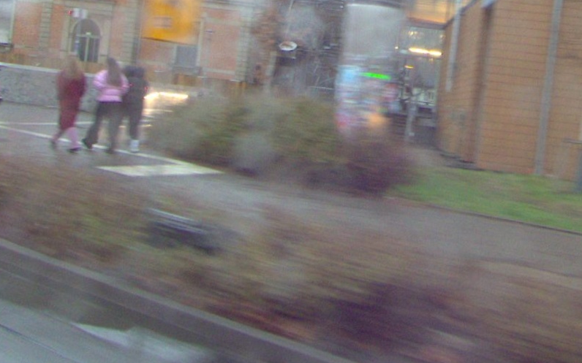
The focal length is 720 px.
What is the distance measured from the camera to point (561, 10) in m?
17.6

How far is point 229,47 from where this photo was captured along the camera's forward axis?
6.57 metres

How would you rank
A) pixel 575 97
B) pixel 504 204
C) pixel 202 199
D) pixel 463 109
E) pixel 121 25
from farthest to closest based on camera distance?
1. pixel 463 109
2. pixel 575 97
3. pixel 504 204
4. pixel 202 199
5. pixel 121 25

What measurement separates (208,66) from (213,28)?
327 millimetres

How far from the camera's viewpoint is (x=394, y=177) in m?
11.6

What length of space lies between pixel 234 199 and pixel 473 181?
8.84 meters

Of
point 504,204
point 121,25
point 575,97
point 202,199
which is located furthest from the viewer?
point 575,97

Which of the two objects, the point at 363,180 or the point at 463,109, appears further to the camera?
the point at 463,109

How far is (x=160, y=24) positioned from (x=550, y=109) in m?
13.9

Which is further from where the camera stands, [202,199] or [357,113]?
[357,113]

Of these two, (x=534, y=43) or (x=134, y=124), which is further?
(x=534, y=43)

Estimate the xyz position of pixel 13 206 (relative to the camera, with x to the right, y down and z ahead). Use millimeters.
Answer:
(-2506, 205, 6925)

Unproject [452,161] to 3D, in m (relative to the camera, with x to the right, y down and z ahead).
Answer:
(4.93, -0.58, 21.65)

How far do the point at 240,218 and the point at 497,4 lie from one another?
44.3ft

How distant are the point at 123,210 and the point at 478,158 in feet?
44.3

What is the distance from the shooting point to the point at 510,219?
10106 mm

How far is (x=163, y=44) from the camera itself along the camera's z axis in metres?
6.47

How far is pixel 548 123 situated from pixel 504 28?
8.60 ft

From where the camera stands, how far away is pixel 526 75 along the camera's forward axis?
17982 millimetres

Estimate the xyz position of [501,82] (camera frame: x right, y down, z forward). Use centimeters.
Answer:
(548, -248, 1815)

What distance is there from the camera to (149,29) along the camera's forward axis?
6283mm

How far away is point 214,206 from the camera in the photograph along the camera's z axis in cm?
684

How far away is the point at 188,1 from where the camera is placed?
6540mm
